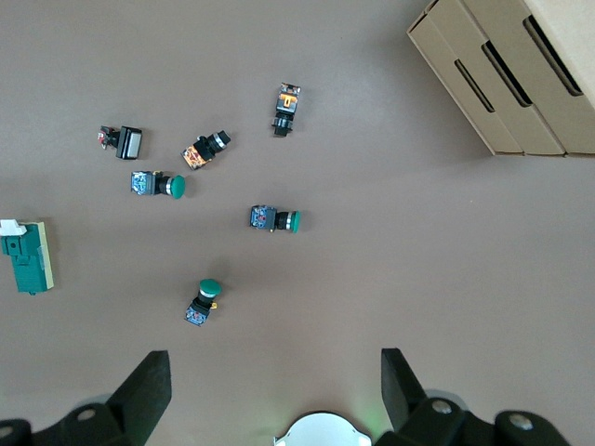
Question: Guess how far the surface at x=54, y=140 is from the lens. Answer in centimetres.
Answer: 59.1 cm.

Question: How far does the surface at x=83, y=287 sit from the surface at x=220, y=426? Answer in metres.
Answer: 0.374 m.

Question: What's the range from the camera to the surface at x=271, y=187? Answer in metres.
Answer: 0.602 m.

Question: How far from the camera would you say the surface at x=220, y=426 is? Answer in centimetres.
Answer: 70.3 cm.

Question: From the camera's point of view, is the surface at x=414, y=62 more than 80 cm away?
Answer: No.

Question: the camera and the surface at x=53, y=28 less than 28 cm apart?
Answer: No.

